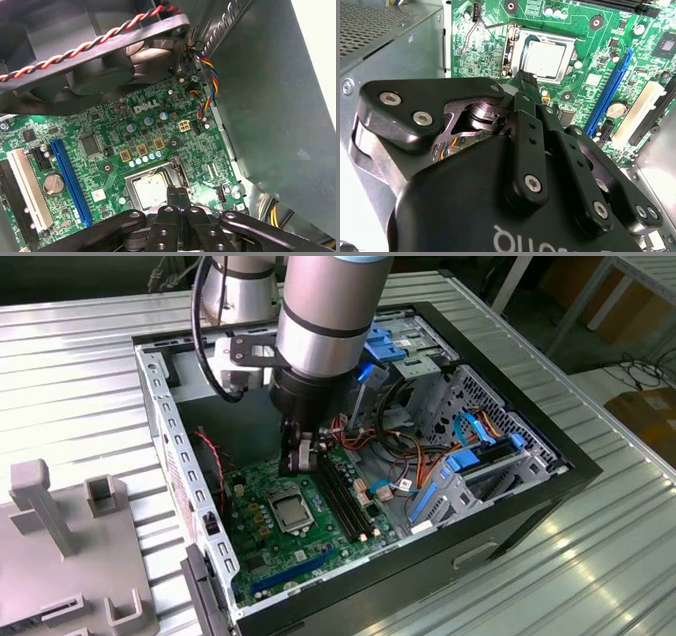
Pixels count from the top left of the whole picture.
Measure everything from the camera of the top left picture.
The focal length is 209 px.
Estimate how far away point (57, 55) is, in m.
0.071
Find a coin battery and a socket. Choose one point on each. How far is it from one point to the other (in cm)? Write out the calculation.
Coin battery: pixel (53, 183), depth ≈ 21.4 cm
Socket: pixel (153, 186), depth ≈ 21.7 cm
Difference across the image ≈ 10.4 cm
Depth difference = 21.7 - 21.4 = 0.3 cm
Straight-line distance = sqrt(difference across the image^2 + depth difference^2) = sqrt(10.4^2 + 0.3^2) = 10.4 cm
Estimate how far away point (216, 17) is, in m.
0.144
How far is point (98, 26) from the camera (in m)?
0.078
